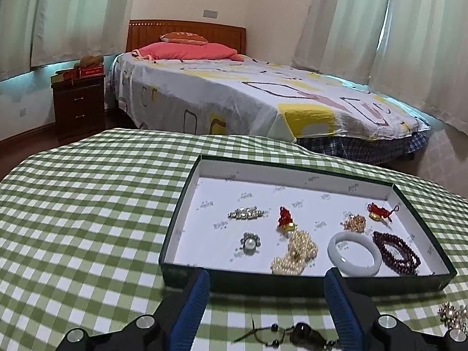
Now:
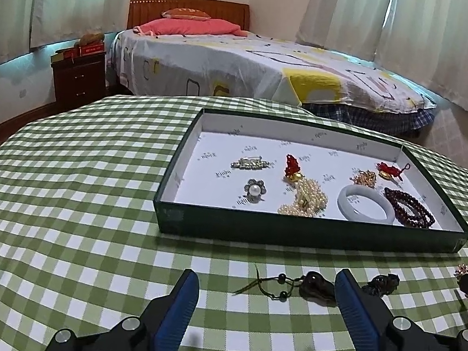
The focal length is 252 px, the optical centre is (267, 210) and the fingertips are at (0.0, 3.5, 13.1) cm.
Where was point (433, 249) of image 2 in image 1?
[418, 290]
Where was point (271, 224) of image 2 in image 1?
[264, 281]
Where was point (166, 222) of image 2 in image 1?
[171, 276]
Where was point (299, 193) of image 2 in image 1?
[291, 245]
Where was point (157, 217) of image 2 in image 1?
[162, 270]
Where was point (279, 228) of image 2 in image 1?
[272, 281]
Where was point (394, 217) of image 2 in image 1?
[381, 261]
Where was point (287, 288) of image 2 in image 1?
[279, 336]
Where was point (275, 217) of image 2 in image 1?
[268, 277]
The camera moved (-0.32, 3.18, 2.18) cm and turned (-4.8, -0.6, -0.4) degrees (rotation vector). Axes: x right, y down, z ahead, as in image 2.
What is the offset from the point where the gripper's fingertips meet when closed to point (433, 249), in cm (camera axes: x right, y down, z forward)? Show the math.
Match in image 1: (418, 290)
Lens distortion: too large to triangulate
Depth by eye ≈ 23.0 cm
Right of the camera ≈ 18.2 cm
Down from the camera ≈ 4.3 cm
Offset = (right, down, depth) − fingertips = (18.2, 4.3, 23.0) − (0.0, 3.5, 13.1) = (18.2, 0.8, 9.9) cm
Between the fingers? no
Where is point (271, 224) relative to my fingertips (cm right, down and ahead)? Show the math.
Match in image 1: (264, 281)
Lens distortion: small
Corrected for the turn = (264, 281) rotated by (4.8, 0.6, 0.4) degrees = (266, 259)
Disparity in y = 259 − 224 = 35 px
Pixels from centre = 259 − 210 = 49 px
Depth = (focal length × move down − pixels from centre × move ahead) ÷ disparity = (252 × 3.18 − 49 × 2.18) ÷ 35 = (801.36 − 106.82) ÷ 35 = 694.54 ÷ 35 = 19.8 cm
Right of the camera = (x − centre x) × depth ÷ focal length = (271 − 267) × 19.8 ÷ 252 = 0.3 cm
Down from the camera = (y − centre y) × depth ÷ focal length = (224 − 210) × 19.8 ÷ 252 = 1.1 cm
Offset = (right, down, depth) − fingertips = (0.3, 1.1, 19.8) − (0.0, 3.5, 13.1) = (0.3, -2.4, 6.7) cm
Between the fingers? no
